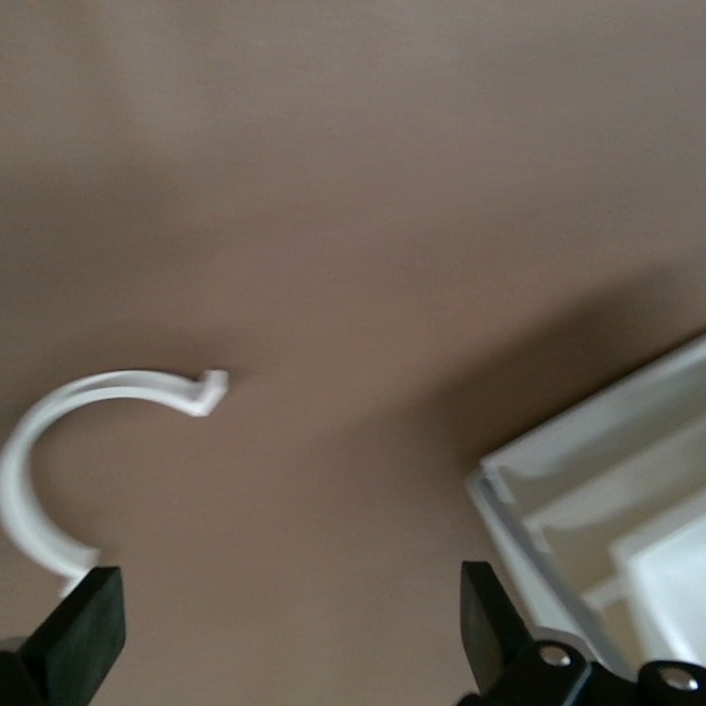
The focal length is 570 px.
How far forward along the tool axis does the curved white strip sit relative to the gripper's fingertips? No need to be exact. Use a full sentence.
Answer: The curved white strip lies ahead of the gripper tips, along the gripper axis, by 22 centimetres.
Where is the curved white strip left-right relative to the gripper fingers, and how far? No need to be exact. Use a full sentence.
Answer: To line the gripper up with the curved white strip, it needs to move 20 centimetres to the left.
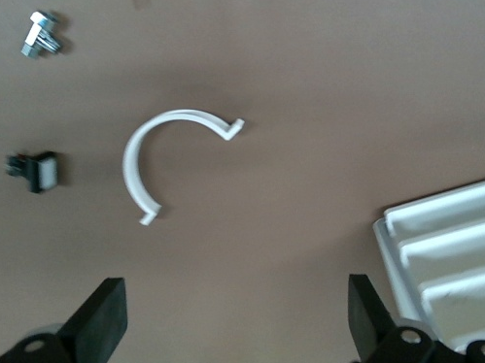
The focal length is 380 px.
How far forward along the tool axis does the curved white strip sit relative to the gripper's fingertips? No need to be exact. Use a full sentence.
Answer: The curved white strip lies ahead of the gripper tips, along the gripper axis, by 34 centimetres.
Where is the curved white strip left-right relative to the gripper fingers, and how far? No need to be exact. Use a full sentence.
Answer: To line the gripper up with the curved white strip, it needs to move 16 centimetres to the left.
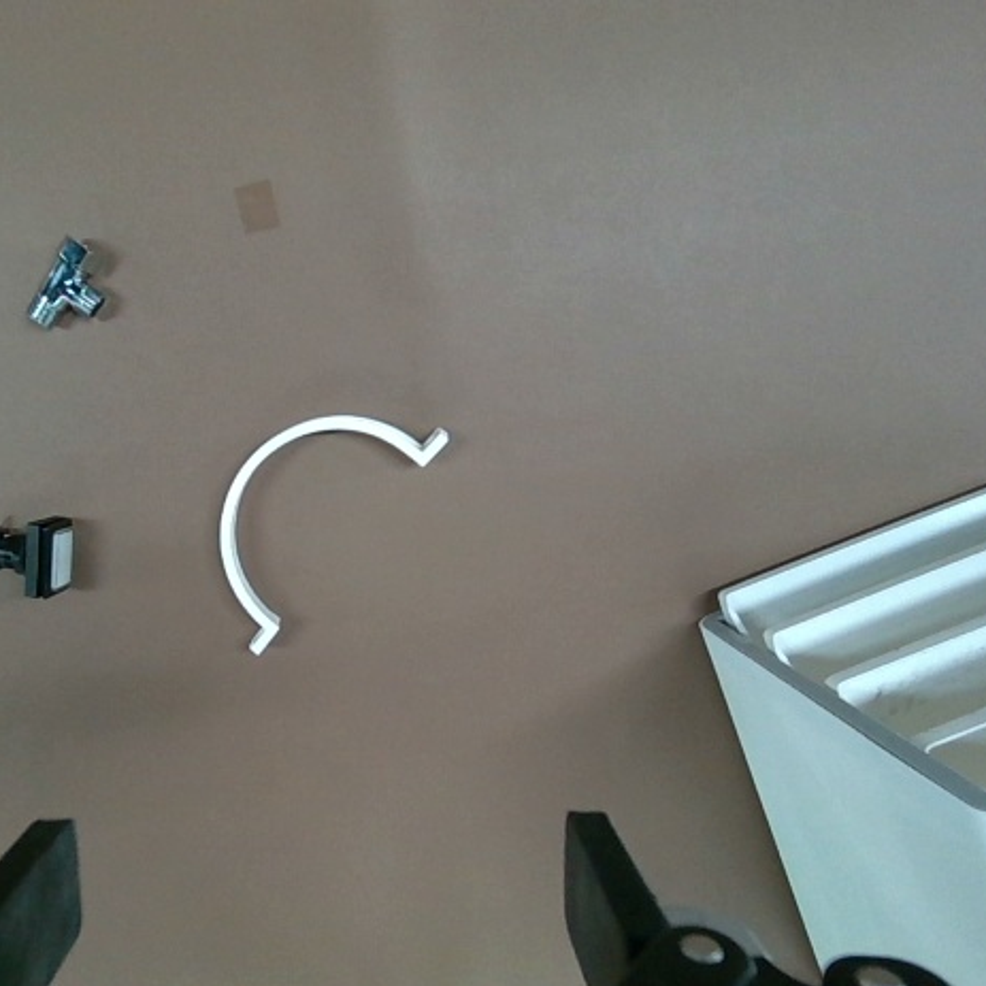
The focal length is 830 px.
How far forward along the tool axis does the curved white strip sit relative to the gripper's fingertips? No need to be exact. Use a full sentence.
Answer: The curved white strip lies ahead of the gripper tips, along the gripper axis, by 40 centimetres.
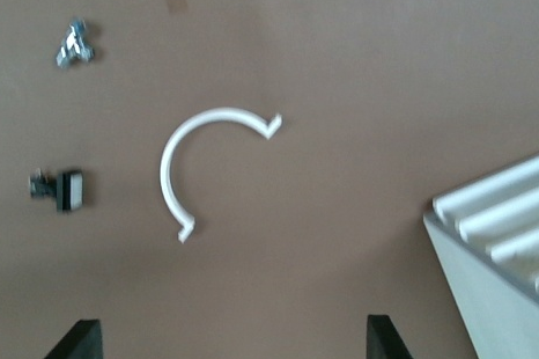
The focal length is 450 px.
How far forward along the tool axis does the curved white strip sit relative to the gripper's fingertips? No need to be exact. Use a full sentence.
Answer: The curved white strip lies ahead of the gripper tips, along the gripper axis, by 40 centimetres.
